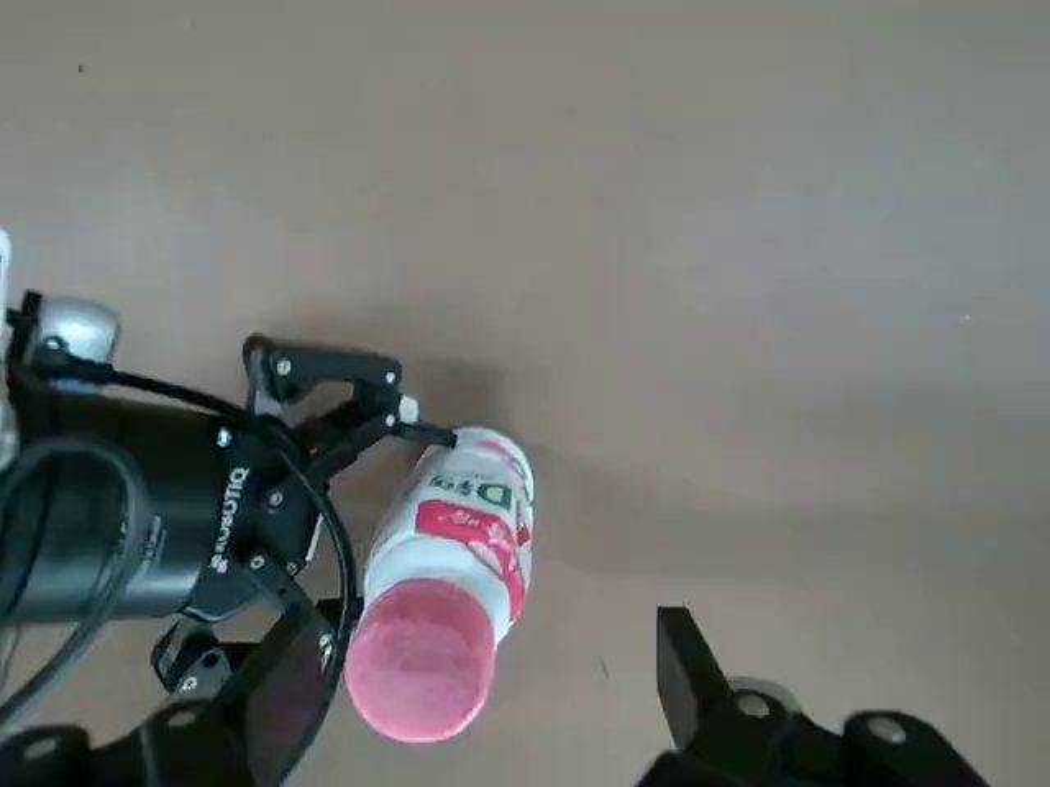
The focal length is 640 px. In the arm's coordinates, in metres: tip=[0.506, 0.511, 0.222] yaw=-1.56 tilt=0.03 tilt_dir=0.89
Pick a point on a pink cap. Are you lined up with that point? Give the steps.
Pink cap: pixel (422, 656)
Going straight down, the gripper lands at: (511, 515)
Gap right in the image ≈ -0.020 m
Gap up in the image ≈ -0.018 m
Image right, in the arm's axes = (cos(yaw), sin(yaw)) = (cos(-1.56), sin(-1.56)) = (0.011, -1.000)
Image up, in the arm's axes = (-sin(yaw), cos(yaw)) = (1.000, 0.011)
Move = gap right × image right + gap up × image up = -0.020 × (0.011, -1.000) + (-0.018) × (1.000, 0.011) = (-0.018, 0.020) m
New position = tip + move = (0.506, 0.511) + (-0.018, 0.020) = (0.488, 0.531) m
Distance to move = √((-0.018)² + 0.020²) = 0.027 m
Lined up (within 0.02 m)? 0.027 ≥ 0.02, so no
